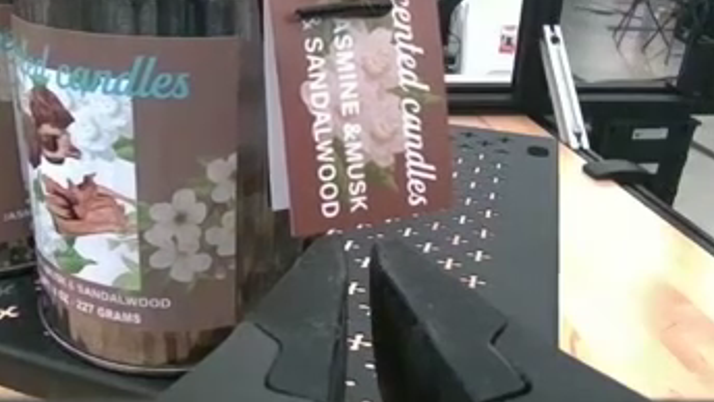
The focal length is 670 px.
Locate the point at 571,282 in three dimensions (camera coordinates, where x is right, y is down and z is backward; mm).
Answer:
(144, 55, -474)

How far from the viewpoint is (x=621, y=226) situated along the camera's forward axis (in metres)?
0.562

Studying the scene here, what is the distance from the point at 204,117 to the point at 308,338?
0.237 ft

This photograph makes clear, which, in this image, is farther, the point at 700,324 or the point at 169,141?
the point at 700,324

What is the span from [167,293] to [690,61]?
907 millimetres

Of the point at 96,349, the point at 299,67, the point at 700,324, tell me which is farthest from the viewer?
the point at 700,324

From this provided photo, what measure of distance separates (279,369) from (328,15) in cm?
8.2

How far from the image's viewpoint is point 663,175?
910 mm

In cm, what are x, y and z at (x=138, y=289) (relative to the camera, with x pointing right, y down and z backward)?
(-4.8, 1.9, -14.5)

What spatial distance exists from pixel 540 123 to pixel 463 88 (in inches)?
4.09

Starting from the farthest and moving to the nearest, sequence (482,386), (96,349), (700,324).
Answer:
(700,324) → (96,349) → (482,386)

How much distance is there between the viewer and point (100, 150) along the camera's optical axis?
133 millimetres

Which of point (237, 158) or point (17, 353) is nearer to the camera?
point (237, 158)

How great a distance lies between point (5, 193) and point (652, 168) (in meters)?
0.869

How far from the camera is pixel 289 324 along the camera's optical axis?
0.244 feet

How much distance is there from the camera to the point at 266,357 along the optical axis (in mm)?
67

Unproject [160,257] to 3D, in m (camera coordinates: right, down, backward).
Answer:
(-0.042, 0.012, -0.141)

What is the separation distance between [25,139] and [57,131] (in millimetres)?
18

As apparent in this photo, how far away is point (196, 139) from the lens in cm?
13.2

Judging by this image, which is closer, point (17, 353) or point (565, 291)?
point (17, 353)

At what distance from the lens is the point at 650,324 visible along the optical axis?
1.435 feet

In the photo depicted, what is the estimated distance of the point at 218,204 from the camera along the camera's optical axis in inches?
5.51

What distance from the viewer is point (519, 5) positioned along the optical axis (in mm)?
851
